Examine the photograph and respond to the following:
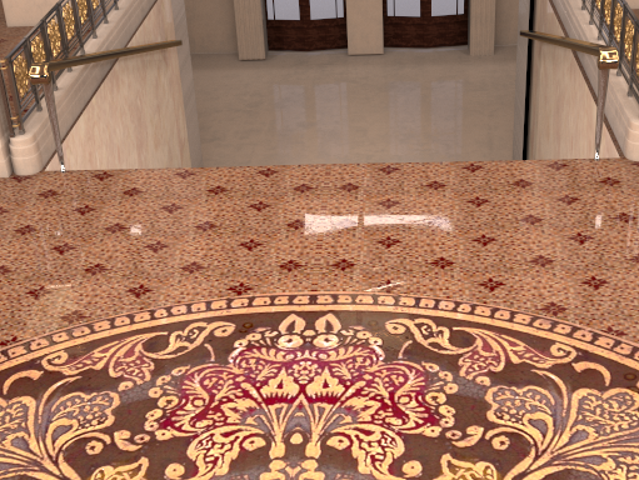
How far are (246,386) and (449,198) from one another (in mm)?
2357

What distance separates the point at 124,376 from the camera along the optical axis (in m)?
5.44

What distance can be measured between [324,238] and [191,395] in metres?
1.73

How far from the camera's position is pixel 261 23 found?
19.2 meters

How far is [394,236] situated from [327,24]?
44.3 feet

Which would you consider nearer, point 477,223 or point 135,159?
point 477,223

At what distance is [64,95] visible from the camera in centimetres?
850

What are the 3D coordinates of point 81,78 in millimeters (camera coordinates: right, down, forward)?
(-1881, -1271, 8959)

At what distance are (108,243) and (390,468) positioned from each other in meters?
2.78

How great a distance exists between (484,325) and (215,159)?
34.1 feet

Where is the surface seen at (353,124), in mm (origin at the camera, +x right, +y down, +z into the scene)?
(510, -1709, 16655)

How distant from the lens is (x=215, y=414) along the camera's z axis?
511cm

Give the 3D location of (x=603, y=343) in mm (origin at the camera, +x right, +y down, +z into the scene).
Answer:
(1430, 519, 5484)

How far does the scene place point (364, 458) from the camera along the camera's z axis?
15.6 feet

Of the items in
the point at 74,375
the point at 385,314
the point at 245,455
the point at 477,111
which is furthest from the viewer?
the point at 477,111

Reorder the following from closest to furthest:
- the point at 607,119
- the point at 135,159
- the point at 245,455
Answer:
the point at 245,455
the point at 607,119
the point at 135,159

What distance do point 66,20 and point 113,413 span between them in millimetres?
4666

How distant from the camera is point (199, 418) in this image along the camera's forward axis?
5094 mm

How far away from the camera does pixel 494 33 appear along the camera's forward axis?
62.6 feet

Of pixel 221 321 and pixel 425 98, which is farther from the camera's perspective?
pixel 425 98

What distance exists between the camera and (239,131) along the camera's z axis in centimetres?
1660

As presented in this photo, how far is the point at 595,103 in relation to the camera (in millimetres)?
8484

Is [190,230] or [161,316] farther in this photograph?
[190,230]
